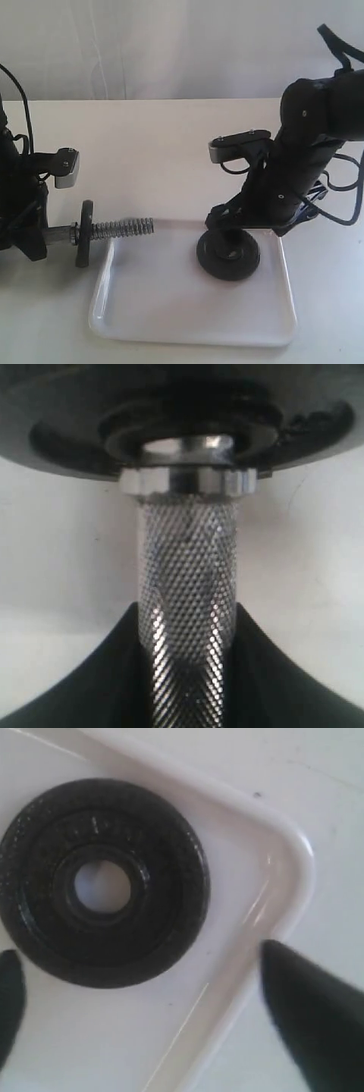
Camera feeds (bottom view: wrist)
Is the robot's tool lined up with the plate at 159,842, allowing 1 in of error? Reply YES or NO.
NO
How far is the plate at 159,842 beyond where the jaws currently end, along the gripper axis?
The plate at 159,842: 5.0 cm.
